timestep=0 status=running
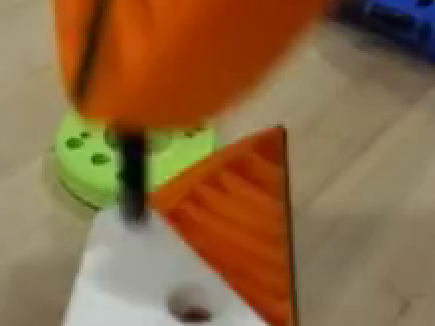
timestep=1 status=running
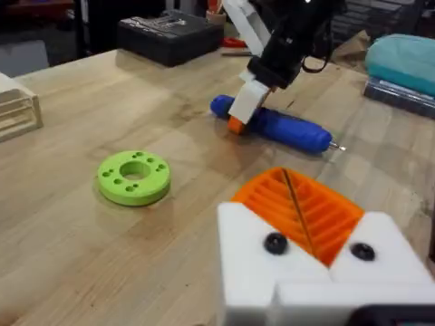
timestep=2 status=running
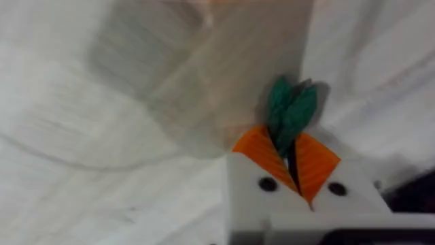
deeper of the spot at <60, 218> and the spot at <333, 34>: the spot at <60, 218>
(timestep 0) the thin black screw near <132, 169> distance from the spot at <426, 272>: 29.0 cm
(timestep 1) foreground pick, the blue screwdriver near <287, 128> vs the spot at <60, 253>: the spot at <60, 253>
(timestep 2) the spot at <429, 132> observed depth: 22.7 cm
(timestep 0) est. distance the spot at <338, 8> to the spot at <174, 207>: 40.9 cm
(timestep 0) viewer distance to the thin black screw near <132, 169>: 12.0 cm
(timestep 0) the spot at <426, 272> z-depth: 37.7 cm
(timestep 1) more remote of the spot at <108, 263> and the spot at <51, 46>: the spot at <51, 46>
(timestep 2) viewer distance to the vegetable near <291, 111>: 17.1 cm
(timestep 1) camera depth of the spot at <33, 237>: 32.5 cm
